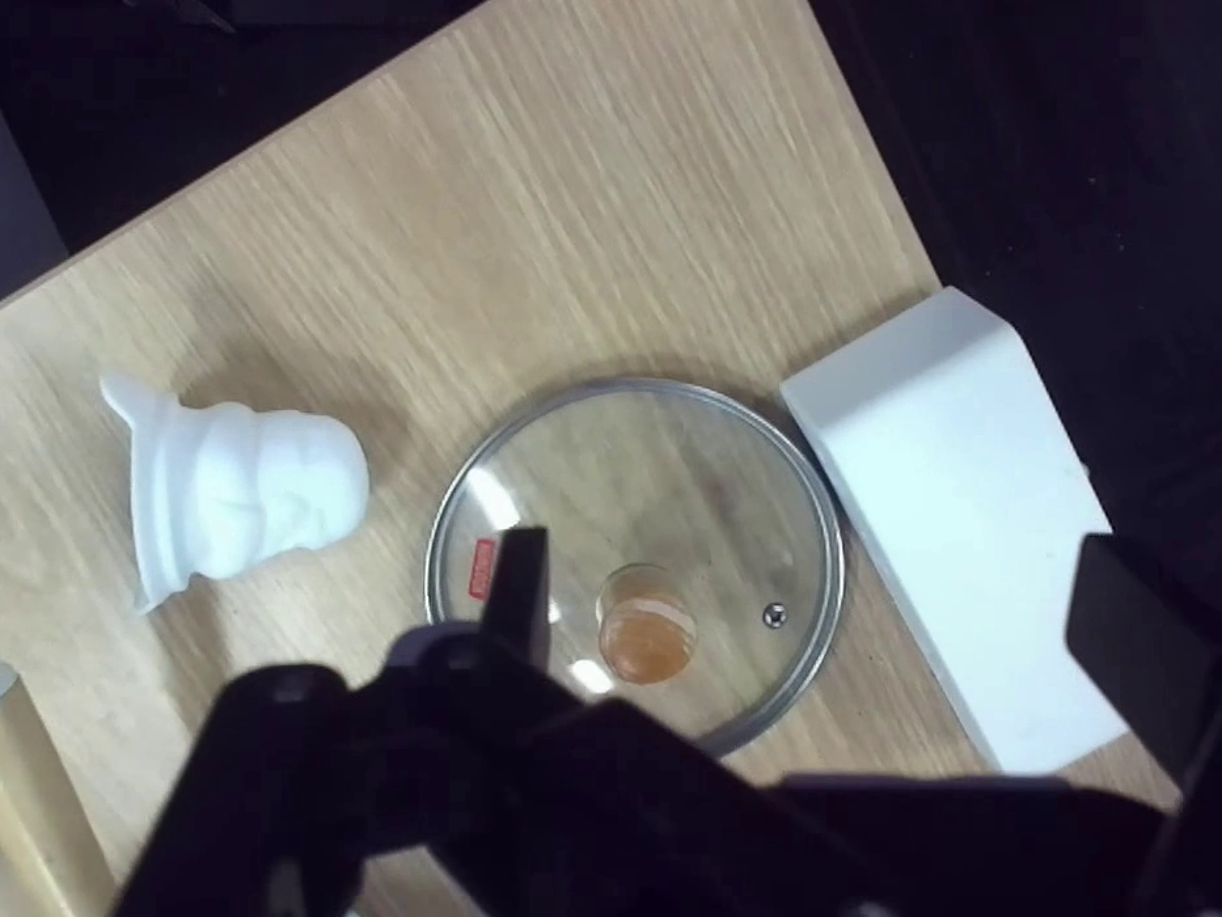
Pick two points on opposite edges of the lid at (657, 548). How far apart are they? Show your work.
Physical size ≈ 17.2 cm
Opposite edges: (473, 456), (831, 635)
Size in pixels = √((831 - 473)² + (635 - 456)²) = 400 px
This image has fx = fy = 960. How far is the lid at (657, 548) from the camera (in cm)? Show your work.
Distance = focal length · physical size / size in pixels = 960 · 17.2 / 400 = 41.3 cm
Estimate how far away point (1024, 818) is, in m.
0.091
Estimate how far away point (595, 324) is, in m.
0.386
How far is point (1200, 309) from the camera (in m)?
1.098
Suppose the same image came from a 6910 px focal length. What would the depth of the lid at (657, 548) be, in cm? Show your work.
Distance = focal length · physical size / size in pixels = 6910 · 17.2 / 400 = 297.1 cm
